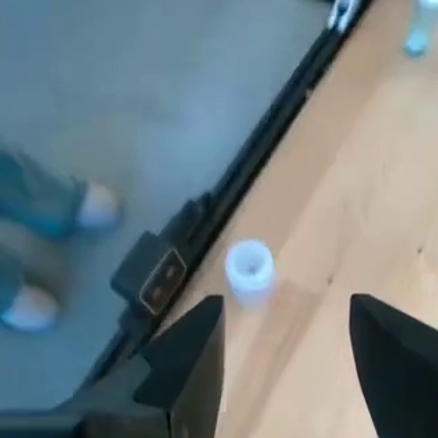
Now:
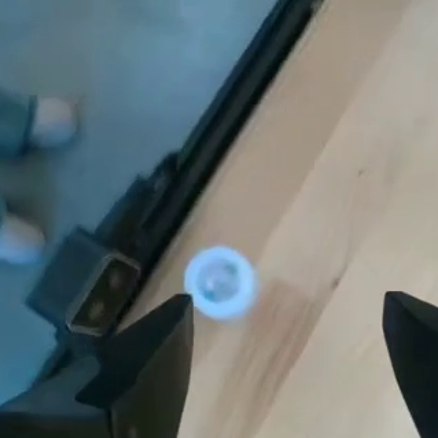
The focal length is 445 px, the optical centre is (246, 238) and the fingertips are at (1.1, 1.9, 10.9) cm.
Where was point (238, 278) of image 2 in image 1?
[264, 262]
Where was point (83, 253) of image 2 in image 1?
[153, 247]
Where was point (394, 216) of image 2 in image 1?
[370, 233]
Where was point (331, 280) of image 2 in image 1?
[327, 278]
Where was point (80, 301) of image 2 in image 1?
[149, 281]
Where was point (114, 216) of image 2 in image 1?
[173, 224]
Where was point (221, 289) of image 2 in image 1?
[252, 267]
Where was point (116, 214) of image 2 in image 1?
[173, 223]
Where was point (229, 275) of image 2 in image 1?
[258, 258]
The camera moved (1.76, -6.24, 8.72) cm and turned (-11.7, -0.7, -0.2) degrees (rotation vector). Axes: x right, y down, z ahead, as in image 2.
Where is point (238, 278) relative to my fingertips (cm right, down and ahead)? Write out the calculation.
In image 1: (264, 262)
Lens distortion: small
Without the rotation = (264, 262) rotated by (11.7, 0.7, 0.2) degrees = (270, 171)
Shift in y = 171 − 278 = -107 px
Pixels from centre = 171 − 238 = -67 px
Depth = (focal length × move down − pixels from centre × move ahead) / shift = (445 × (-6.24) − (-67) × 8.72) / (-107) = (-2776.8 − (-584.24)) / (-107) = -2192.56 / (-107) = 20.5 cm
Right of the camera = (x − centre x) × depth / focal length = (238 − 246) × 20.5 / 445 = -0.4 cm
Down from the camera = (y − centre y) × depth / focal length = (278 − 238) × 20.5 / 445 = 1.8 cm
Offset = (right, down, depth) − fingertips = (-0.4, 1.8, 20.5) − (1.1, 1.9, 10.9) = (-1.5, -0.1, 9.6) cm
Would the fingertips close on that exact spot? no
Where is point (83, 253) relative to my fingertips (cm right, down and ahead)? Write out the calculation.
In image 1: (153, 247)
Lens distortion: small
Without the rotation = (153, 247) rotated by (11.7, 0.7, 0.2) degrees = (157, 155)
Shift in y = 155 − 253 = -98 px
Pixels from centre = 155 − 238 = -83 px
Depth = (focal length × move down − pixels from centre × move ahead) / shift = (445 × (-6.24) − (-83) × 8.72) / (-98) = (-2776.8 − (-723.76)) / (-98) = -2053.04 / (-98) = 20.9 cm
Right of the camera = (x − centre x) × depth / focal length = (83 − 246) × 20.9 / 445 = -7.7 cm
Down from the camera = (y − centre y) × depth / focal length = (253 − 238) × 20.9 / 445 = 0.7 cm
Offset = (right, down, depth) − fingertips = (-7.7, 0.7, 20.9) − (1.1, 1.9, 10.9) = (-8.8, -1.2, 10.0) cm
Would the fingertips close on that exact spot? no
